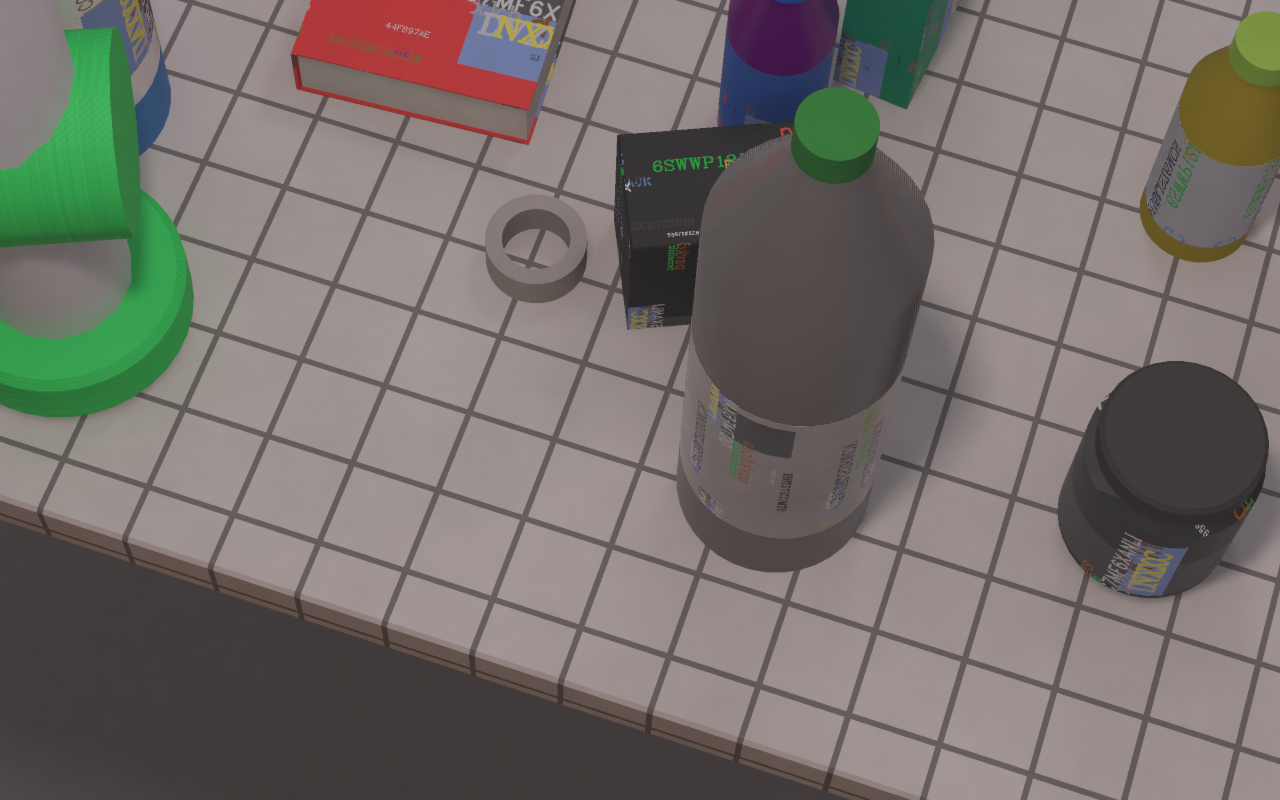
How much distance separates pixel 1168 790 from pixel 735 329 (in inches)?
12.32

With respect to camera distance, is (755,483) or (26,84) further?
(755,483)

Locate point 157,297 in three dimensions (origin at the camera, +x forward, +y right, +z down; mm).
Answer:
(1204, -218, -46)

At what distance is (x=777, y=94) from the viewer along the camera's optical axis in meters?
1.22

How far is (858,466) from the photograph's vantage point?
3.648ft

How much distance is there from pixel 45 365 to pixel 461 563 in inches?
8.09

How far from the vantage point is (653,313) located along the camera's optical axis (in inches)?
48.39

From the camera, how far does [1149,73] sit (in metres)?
1.31

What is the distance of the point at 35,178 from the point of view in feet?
3.50

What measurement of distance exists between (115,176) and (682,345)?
0.29 meters

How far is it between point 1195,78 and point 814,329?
29.4 centimetres

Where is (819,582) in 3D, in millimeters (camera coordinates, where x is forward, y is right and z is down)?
(1190, 80, 82)

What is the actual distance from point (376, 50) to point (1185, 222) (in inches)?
15.32

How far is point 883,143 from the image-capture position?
1290 millimetres

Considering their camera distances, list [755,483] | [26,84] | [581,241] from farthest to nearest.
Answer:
1. [581,241]
2. [755,483]
3. [26,84]

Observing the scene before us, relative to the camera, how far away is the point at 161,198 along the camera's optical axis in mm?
1266

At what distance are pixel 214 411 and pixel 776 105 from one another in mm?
294

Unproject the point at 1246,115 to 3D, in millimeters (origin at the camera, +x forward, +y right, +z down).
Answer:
(1162, 265, -124)

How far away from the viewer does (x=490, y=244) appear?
4.063 ft

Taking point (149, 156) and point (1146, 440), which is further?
point (149, 156)

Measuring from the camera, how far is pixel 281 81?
1.30 m

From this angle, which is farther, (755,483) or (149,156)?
(149,156)

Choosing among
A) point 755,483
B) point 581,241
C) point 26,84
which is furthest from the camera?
point 581,241
